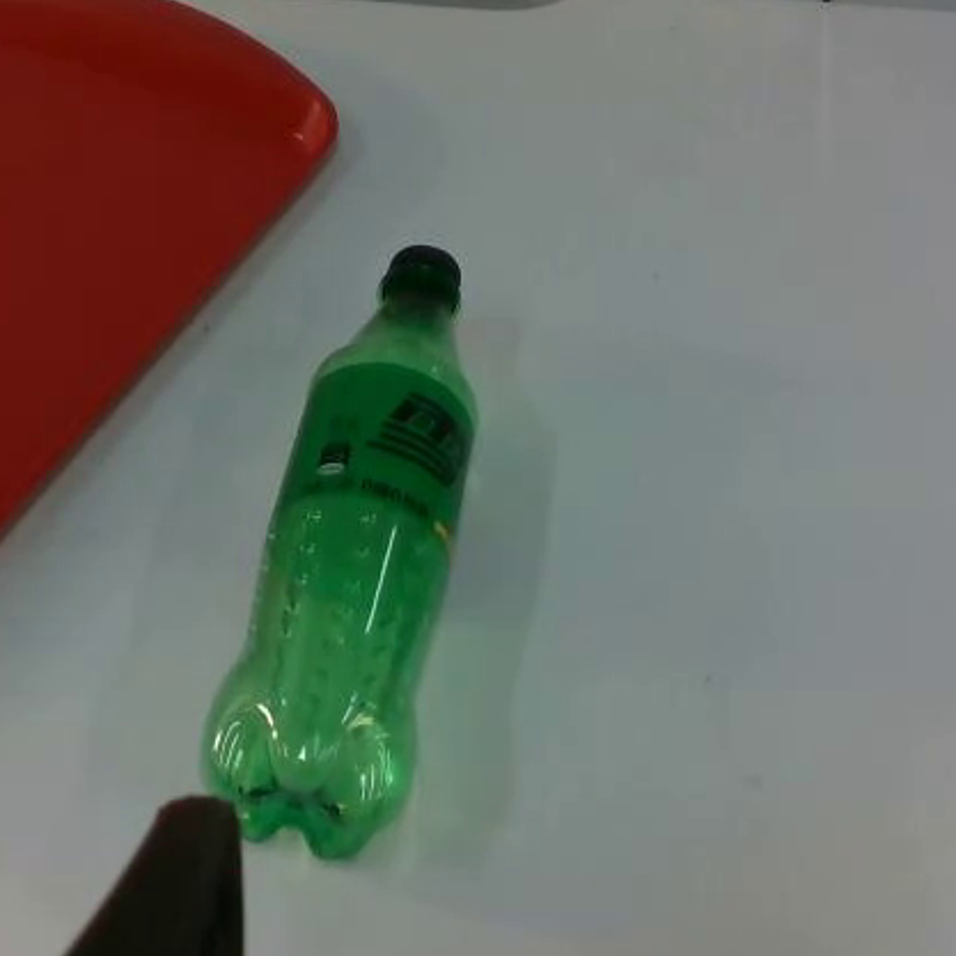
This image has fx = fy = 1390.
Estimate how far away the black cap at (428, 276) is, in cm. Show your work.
Physical size ~ 2.7 cm
Edge pixels: (389, 269), (458, 282)
Size in pixels = sqrt((458 - 389)**2 + (282 - 269)**2) = 70 px
Depth = focal length * physical size / size in pixels = 1390 * 2.7 / 70 = 53.6 cm
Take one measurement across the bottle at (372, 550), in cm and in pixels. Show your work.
Physical size ~ 5.9 cm
Edge pixels: (271, 524), (448, 570)
Size in pixels = sqrt((448 - 271)**2 + (570 - 524)**2) = 183 px
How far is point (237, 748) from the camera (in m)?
0.407
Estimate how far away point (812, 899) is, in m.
0.408
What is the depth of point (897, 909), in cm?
40.5
